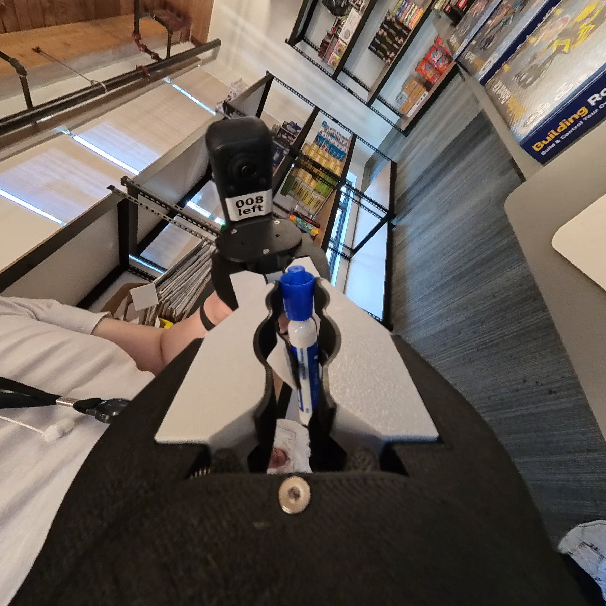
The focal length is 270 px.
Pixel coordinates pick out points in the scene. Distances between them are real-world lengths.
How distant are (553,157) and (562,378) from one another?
793mm

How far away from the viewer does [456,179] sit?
6.604ft

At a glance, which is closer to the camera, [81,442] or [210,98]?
[81,442]

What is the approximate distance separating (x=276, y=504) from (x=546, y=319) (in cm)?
132.6

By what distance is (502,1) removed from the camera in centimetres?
77.7

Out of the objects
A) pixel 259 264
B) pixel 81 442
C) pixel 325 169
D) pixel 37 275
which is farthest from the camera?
pixel 325 169

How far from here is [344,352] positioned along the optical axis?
8.8 centimetres

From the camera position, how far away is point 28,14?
2178 millimetres

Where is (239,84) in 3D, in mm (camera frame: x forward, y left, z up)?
(2739, 639, 2187)

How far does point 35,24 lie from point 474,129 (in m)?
3.683

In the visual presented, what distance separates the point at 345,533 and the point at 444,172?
8.853 ft

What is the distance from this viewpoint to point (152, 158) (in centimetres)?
238.9

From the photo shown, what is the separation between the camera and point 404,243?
7.427 ft

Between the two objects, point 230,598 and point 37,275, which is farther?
point 37,275

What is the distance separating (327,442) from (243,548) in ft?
0.464

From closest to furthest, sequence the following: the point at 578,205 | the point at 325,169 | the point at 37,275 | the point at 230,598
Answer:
the point at 230,598 < the point at 578,205 < the point at 37,275 < the point at 325,169

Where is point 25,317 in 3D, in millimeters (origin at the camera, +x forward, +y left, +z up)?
(342, 354, -19)

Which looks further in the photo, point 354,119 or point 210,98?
point 354,119

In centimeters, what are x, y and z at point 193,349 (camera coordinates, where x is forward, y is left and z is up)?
(8.9, 3.6, -1.5)

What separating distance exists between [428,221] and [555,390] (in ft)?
4.985

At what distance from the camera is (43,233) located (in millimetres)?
1667

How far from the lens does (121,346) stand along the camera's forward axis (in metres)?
0.411

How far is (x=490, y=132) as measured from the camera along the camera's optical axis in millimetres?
1918
